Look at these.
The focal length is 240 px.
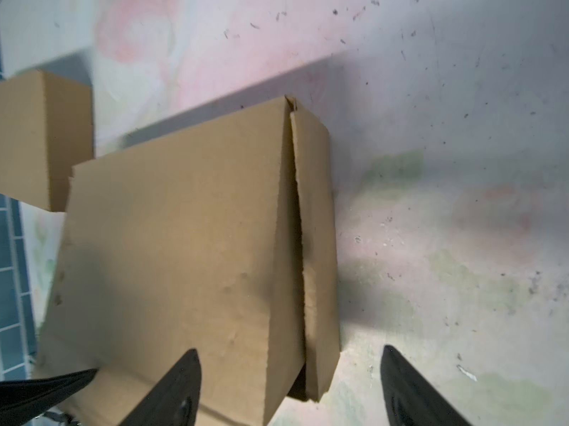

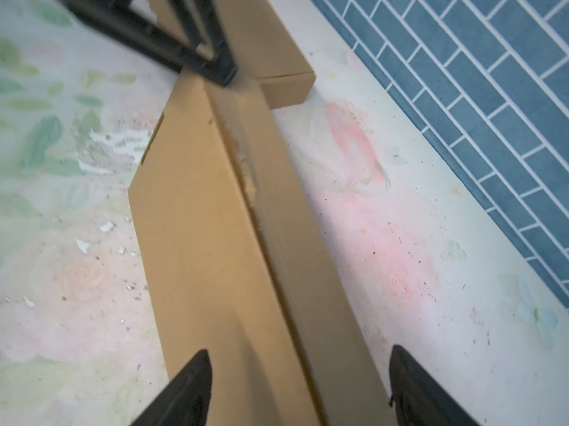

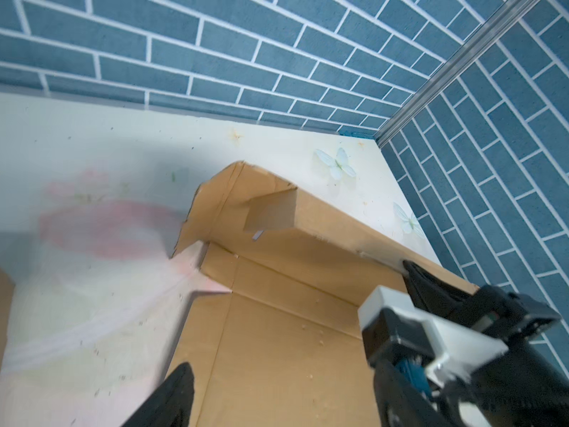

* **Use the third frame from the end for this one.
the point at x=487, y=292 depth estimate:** 137 millimeters.
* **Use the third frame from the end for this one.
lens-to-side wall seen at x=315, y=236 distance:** 141 millimeters.
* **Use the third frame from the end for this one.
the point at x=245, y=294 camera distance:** 125 millimeters.
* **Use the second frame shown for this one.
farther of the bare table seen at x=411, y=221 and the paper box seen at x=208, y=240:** The bare table.
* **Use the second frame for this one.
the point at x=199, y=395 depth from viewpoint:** 80 millimeters.
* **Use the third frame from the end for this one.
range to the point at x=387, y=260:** 163 millimeters.
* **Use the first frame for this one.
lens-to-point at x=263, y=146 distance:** 137 millimeters.
